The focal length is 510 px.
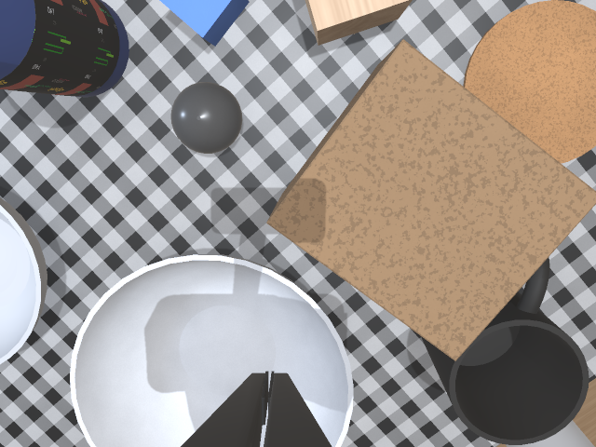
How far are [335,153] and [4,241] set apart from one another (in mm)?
243

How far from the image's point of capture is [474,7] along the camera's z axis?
0.296 metres

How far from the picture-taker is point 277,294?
31.9 cm

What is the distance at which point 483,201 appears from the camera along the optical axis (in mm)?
221

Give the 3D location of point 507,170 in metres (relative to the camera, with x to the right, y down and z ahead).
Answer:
(0.091, -0.023, 0.218)

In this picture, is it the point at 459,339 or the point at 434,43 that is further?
the point at 434,43

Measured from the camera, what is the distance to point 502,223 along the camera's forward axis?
223 mm

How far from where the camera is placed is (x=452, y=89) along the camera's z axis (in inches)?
8.38

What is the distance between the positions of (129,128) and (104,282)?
10.5 cm

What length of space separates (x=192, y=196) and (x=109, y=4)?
125 mm

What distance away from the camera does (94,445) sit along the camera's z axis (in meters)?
0.300

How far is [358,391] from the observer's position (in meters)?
0.348

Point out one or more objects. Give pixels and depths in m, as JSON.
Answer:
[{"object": "box", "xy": [430, 201], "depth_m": 0.223}, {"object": "bowl", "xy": [201, 351], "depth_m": 0.343}, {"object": "coaster", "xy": [541, 74], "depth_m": 0.298}, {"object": "mug", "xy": [517, 372], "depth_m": 0.309}, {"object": "ball", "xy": [206, 117], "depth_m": 0.275}]

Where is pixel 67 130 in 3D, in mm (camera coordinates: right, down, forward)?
(-147, -59, 321)

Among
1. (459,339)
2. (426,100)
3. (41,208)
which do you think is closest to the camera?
(426,100)

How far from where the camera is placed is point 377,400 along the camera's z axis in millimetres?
348

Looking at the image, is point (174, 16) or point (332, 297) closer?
point (174, 16)

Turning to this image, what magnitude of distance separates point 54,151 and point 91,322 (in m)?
0.116
